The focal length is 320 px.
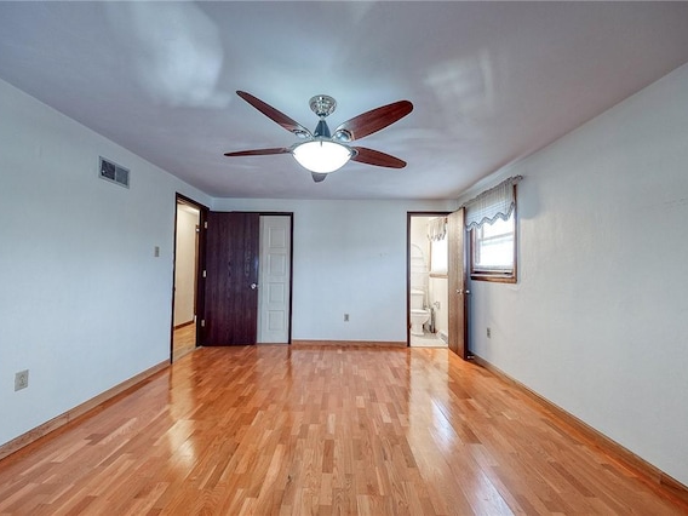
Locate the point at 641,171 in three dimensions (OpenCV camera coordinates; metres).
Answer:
(1.78, -0.52, 2.00)

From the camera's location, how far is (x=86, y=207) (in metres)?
2.49

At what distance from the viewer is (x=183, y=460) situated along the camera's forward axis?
6.14ft

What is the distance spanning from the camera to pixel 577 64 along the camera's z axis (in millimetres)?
1688

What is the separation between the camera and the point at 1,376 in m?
1.85

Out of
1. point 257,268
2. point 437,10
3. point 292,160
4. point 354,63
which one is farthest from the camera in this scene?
point 257,268

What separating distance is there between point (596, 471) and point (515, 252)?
1908mm

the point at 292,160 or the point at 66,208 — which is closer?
the point at 66,208

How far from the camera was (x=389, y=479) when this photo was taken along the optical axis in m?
1.77

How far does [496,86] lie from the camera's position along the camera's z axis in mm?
1870

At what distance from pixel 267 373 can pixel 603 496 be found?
2.84m

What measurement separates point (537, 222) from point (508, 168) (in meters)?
0.78

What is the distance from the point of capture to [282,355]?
4.28 meters

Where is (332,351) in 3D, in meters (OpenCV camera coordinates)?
(-0.18, 1.33, 4.52)

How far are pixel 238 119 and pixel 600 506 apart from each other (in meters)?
3.06

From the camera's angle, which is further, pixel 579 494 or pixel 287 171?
pixel 287 171

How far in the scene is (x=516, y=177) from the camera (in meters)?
3.21

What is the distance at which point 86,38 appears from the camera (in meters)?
1.46

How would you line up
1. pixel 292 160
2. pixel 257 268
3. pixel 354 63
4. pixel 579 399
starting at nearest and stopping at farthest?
1. pixel 354 63
2. pixel 579 399
3. pixel 292 160
4. pixel 257 268

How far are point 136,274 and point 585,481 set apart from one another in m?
3.81

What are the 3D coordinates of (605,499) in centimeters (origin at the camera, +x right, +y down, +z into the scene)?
(132, 123, 168)

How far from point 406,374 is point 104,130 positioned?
3.65m
